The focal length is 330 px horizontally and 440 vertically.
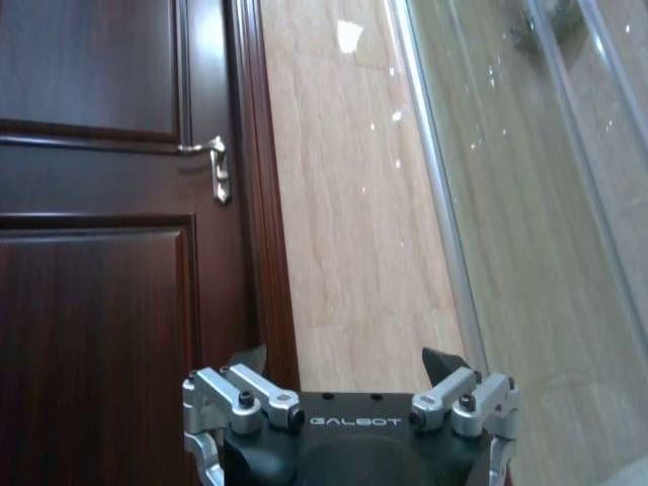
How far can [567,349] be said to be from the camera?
0.696 metres

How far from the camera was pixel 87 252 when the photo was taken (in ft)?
2.301

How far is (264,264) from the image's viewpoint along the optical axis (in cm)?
73.2

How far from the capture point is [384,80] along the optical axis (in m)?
1.060

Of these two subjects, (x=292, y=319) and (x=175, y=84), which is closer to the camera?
(x=292, y=319)

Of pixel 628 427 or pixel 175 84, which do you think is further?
pixel 175 84

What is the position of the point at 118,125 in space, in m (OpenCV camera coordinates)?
(-0.511, -0.220, 0.793)

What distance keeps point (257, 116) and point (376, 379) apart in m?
0.563

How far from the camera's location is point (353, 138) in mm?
947

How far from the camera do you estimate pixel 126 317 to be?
2.296 feet

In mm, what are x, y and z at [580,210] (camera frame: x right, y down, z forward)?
(520, -55, 674)

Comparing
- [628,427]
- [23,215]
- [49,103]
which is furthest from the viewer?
[49,103]

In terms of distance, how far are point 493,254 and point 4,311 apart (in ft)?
3.542

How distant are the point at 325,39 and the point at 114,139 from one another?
24.29 inches

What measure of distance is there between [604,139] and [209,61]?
96.1 cm

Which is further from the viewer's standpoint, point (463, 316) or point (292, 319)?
point (463, 316)

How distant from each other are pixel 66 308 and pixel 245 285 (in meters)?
0.361

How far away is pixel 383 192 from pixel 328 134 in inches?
7.78

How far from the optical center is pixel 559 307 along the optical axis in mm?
710

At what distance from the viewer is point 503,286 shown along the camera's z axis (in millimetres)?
829

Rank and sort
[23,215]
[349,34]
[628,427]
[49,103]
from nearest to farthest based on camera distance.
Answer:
[628,427] → [23,215] → [49,103] → [349,34]

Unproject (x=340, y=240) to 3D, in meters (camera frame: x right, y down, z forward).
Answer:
(0.030, -0.011, 0.841)

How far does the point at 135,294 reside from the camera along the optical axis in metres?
0.717
